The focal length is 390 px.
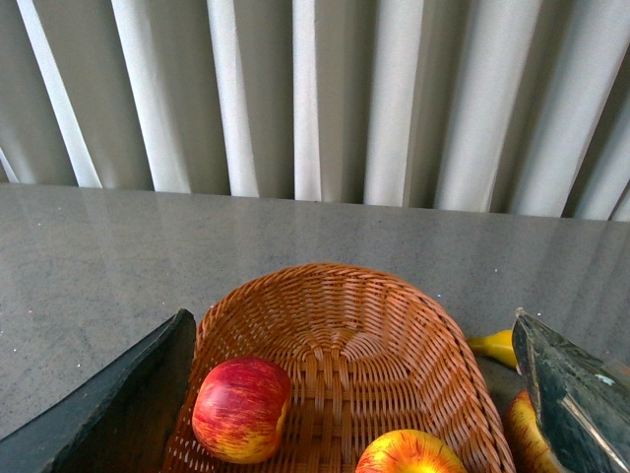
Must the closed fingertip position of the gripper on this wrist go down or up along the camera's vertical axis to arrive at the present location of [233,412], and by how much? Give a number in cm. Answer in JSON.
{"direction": "down", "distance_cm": 8.8}

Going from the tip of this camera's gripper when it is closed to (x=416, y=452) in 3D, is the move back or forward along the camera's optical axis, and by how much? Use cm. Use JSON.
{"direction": "forward", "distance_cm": 12.8}

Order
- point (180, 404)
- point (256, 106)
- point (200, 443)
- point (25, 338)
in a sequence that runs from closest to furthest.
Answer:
point (180, 404) < point (200, 443) < point (25, 338) < point (256, 106)

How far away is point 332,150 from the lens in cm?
65.4

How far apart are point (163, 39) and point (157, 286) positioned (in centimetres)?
37.0

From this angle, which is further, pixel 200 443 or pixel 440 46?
pixel 440 46

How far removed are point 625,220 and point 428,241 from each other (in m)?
0.365

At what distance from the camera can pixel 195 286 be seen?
50.4cm

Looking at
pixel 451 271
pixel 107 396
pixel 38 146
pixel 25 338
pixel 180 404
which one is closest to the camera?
pixel 107 396

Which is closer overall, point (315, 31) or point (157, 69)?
point (315, 31)

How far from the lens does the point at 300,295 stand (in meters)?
0.416

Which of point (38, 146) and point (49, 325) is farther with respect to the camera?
point (38, 146)

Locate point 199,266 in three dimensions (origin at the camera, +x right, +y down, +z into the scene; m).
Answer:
(-0.158, 0.033, 0.541)

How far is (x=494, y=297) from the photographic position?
0.490 metres

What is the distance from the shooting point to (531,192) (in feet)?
2.195

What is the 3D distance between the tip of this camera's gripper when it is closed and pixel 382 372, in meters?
0.287

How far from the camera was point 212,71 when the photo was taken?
2.147ft

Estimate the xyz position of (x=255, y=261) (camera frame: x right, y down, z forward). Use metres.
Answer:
(-0.082, 0.027, 0.550)

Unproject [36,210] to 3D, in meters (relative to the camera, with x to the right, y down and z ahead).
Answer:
(-0.489, -0.056, 0.686)

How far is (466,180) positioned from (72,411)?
2.225ft

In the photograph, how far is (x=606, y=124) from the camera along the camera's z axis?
0.602m

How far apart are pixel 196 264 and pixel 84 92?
1.192ft

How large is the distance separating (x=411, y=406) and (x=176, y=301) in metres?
0.298

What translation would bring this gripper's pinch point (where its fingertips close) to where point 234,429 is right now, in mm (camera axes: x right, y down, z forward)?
(-59, 98, 147)

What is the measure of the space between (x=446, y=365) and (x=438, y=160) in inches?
17.76

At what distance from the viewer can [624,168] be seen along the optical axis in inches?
24.13

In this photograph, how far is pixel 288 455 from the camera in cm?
29.6
